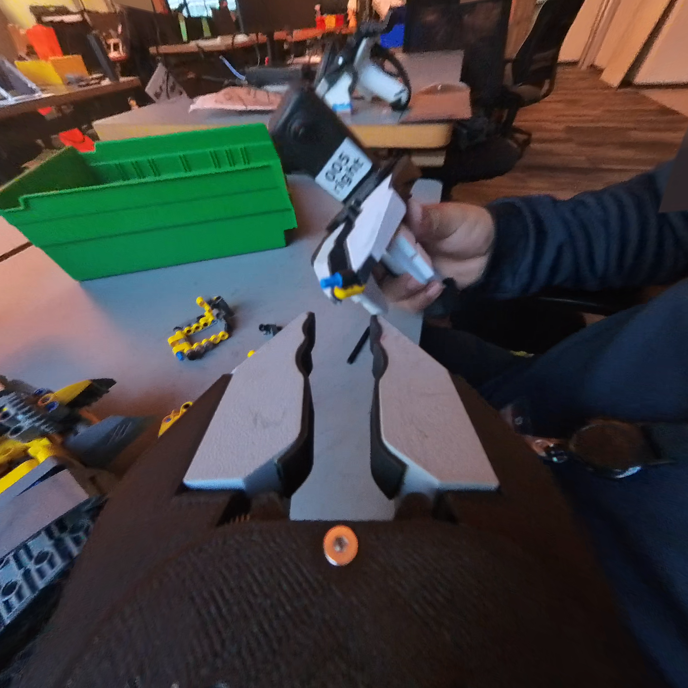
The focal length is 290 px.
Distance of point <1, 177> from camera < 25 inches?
No

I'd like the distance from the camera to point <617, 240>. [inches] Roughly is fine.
11 inches

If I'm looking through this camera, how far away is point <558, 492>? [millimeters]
61 millimeters

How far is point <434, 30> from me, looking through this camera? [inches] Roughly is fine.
49 inches

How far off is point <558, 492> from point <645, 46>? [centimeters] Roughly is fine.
624 centimeters

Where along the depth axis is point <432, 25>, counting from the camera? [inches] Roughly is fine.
49 inches

